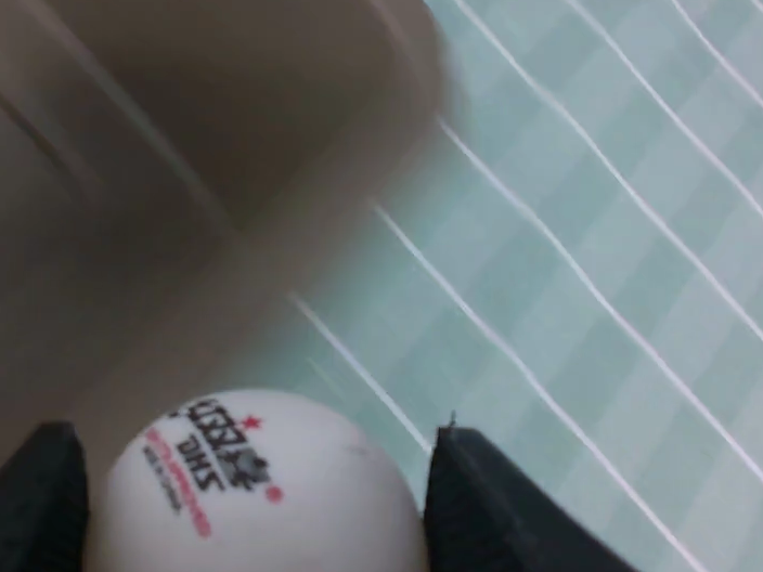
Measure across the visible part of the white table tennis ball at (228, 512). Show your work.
Real span ≈ 3.6 cm
Edge pixels: (93, 512), (417, 512)
Span in the image = 417 - 93 = 324 px
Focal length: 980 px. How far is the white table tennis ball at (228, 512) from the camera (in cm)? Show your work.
Distance = focal length × real span / span in the image = 980 × 3.6 / 324 = 10.9 cm
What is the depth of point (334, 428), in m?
0.112
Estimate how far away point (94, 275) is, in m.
0.291
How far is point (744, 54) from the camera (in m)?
0.446
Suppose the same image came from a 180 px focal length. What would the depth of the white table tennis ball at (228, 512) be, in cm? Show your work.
Distance = focal length × real span / span in the image = 180 × 3.6 / 324 = 2.0 cm
